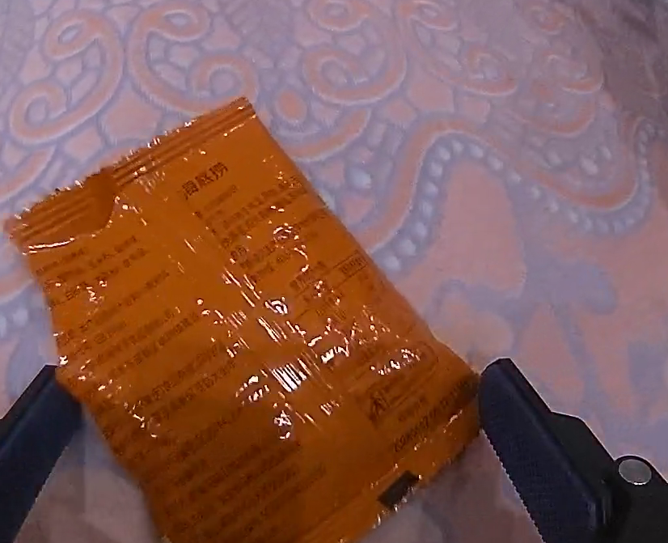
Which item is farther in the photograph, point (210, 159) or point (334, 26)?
point (334, 26)

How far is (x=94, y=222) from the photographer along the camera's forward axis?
111 millimetres

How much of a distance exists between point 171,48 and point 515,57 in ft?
0.425

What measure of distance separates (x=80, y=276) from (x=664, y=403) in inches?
6.80

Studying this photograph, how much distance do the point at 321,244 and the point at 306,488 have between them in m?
0.058

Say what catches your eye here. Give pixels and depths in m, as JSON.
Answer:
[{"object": "orange snack wrapper", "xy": [233, 351], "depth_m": 0.106}]

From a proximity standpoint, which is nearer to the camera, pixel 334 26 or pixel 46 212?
pixel 46 212

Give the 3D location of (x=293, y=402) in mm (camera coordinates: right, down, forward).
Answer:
(-8, 28, 105)

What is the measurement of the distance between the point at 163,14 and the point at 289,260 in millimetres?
107

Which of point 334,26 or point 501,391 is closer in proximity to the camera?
point 501,391

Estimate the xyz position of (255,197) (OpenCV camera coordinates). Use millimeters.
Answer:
(-20, -19, 123)

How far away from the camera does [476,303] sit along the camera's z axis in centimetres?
13.2

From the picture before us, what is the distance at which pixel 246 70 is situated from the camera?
148 millimetres

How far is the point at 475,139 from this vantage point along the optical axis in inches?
6.06

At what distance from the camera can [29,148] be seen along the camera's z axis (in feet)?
0.410

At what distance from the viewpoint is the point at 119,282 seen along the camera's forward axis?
0.350 ft

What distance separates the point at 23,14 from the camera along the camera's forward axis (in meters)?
0.144

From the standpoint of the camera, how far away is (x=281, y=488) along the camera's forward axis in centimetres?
9.9
